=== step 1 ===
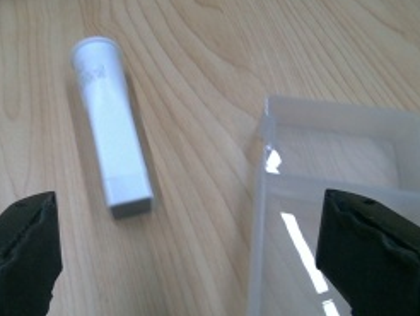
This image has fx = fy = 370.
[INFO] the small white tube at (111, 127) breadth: 2 cm
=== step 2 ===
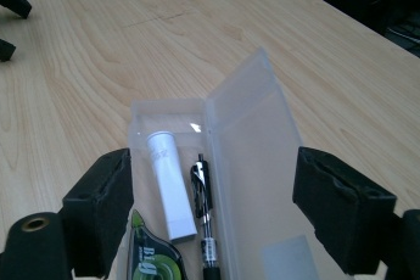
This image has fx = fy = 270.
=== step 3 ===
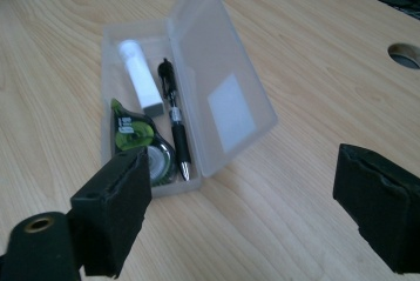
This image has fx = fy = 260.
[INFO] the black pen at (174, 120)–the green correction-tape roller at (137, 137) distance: 3 cm
